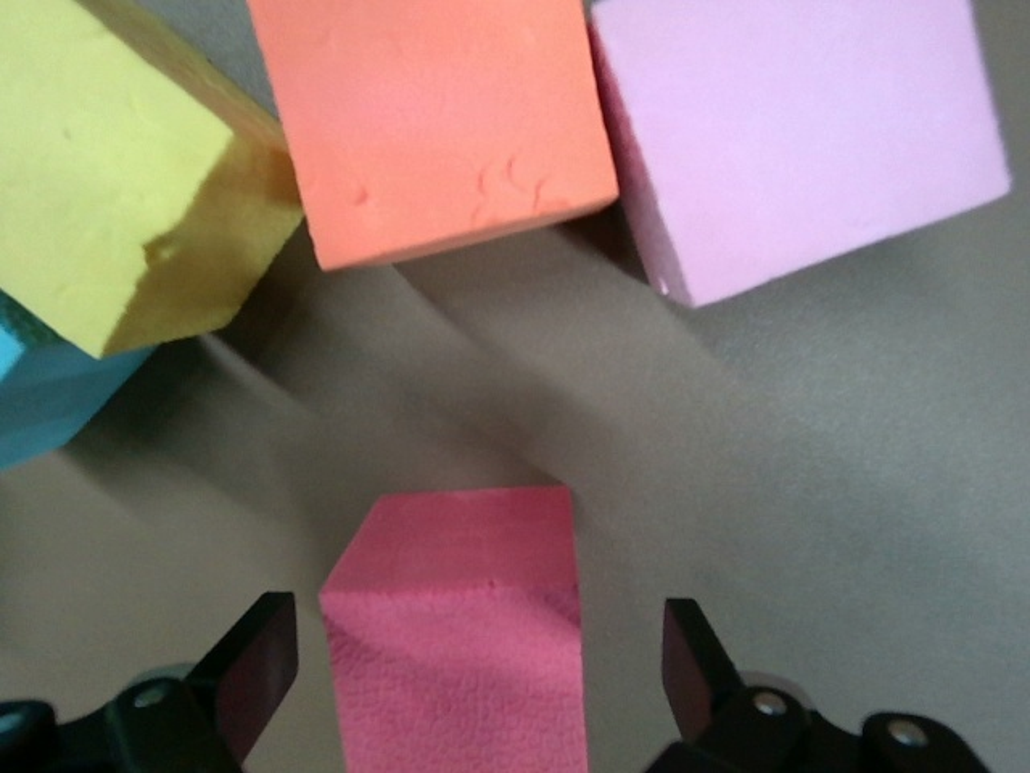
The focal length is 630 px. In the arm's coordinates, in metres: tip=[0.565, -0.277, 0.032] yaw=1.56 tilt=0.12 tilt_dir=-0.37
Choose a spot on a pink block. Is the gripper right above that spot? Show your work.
Pink block: at (795, 137)
Where the gripper would land: (480, 629)
Offset right in the image ≈ 0.064 m
Offset up in the image ≈ 0.117 m
Image right, in the arm's axes = (cos(yaw), sin(yaw)) = (cos(1.56), sin(1.56)) = (0.011, 1.000)
Image up, in the arm's axes = (-sin(yaw), cos(yaw)) = (-1.000, 0.011)
Move = offset right · image right + offset up · image up = 0.064 · (0.011, 1.000) + 0.117 · (-1.000, 0.011) = (-0.116, 0.065) m
Goal = tip + move = (0.565, -0.277) + (-0.116, 0.065) = (0.449, -0.212) m
Distance to move = √((-0.116)² + 0.065²) = 0.133 m
Lined up (within 0.02 m)? 0.133 ≥ 0.02, so no
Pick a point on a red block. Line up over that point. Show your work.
Red block: at (459, 628)
Where the gripper would land: (480, 629)
Offset right in the image ≈ -0.003 m
Offset up in the image ≈ 0.013 m
Image right, in the arm's axes = (cos(yaw), sin(yaw)) = (cos(1.56), sin(1.56)) = (0.011, 1.000)
Image up, in the arm's axes = (-sin(yaw), cos(yaw)) = (-1.000, 0.011)
Move = offset right · image right + offset up · image up = -0.003 · (0.011, 1.000) + 0.013 · (-1.000, 0.011) = (-0.013, -0.003) m
Goal = tip + move = (0.565, -0.277) + (-0.013, -0.003) = (0.552, -0.280) m
Distance to move = √((-0.013)² + (-0.003)²) = 0.013 m
Lined up to begin with (within 0.02 m)? 0.013 < 0.02, so yes
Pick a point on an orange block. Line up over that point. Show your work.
Orange block: at (435, 121)
Where the gripper would land: (480, 629)
Offset right in the image ≈ -0.003 m
Offset up in the image ≈ 0.121 m
Image right, in the arm's axes = (cos(yaw), sin(yaw)) = (cos(1.56), sin(1.56)) = (0.011, 1.000)
Image up, in the arm's axes = (-sin(yaw), cos(yaw)) = (-1.000, 0.011)
Move = offset right · image right + offset up · image up = -0.003 · (0.011, 1.000) + 0.121 · (-1.000, 0.011) = (-0.121, -0.002) m
Goal = tip + move = (0.565, -0.277) + (-0.121, -0.002) = (0.444, -0.279) m
Distance to move = √((-0.121)² + (-0.002)²) = 0.121 m
Lined up to begin with (within 0.02 m)? 0.121 ≥ 0.02, so no
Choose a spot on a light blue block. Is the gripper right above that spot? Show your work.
Light blue block: at (41, 403)
Where the gripper would land: (480, 629)
Offset right in the image ≈ -0.114 m
Offset up in the image ≈ 0.062 m
Image right, in the arm's axes = (cos(yaw), sin(yaw)) = (cos(1.56), sin(1.56)) = (0.011, 1.000)
Image up, in the arm's axes = (-sin(yaw), cos(yaw)) = (-1.000, 0.011)
Move = offset right · image right + offset up · image up = -0.114 · (0.011, 1.000) + 0.062 · (-1.000, 0.011) = (-0.063, -0.113) m
Goal = tip + move = (0.565, -0.277) + (-0.063, -0.113) = (0.502, -0.390) m
Distance to move = √((-0.063)² + (-0.113)²) = 0.129 m
Lined up (within 0.02 m)? 0.129 ≥ 0.02, so no
